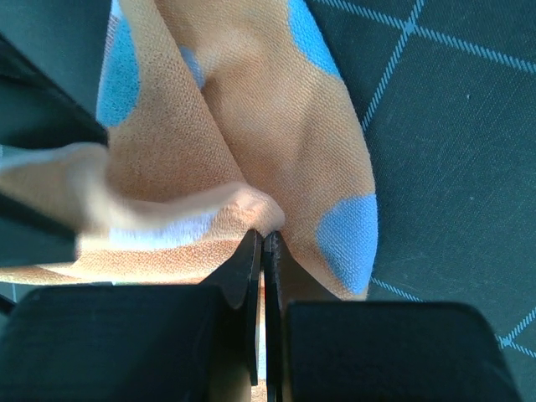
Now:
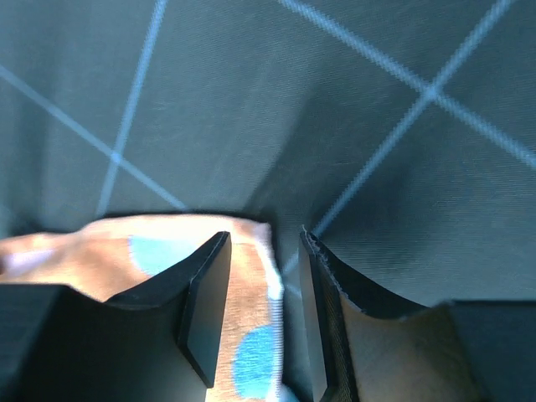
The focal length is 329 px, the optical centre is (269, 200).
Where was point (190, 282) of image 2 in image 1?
on the gripper
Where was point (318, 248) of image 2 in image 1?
on the gripper
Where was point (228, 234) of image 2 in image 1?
moved
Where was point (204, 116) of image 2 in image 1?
out of view
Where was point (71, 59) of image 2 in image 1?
out of view
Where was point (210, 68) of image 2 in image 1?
out of view
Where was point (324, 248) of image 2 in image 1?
on the gripper
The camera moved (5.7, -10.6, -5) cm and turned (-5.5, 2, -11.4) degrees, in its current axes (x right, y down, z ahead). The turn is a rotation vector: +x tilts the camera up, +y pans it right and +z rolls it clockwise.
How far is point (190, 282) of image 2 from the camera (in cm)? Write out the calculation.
Match in image 1: it moves with the camera, so can't triangulate
Depth by eye ≈ 8.6 cm
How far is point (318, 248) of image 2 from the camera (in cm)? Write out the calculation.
Match in image 1: it moves with the camera, so can't triangulate
Depth by eye ≈ 12.2 cm
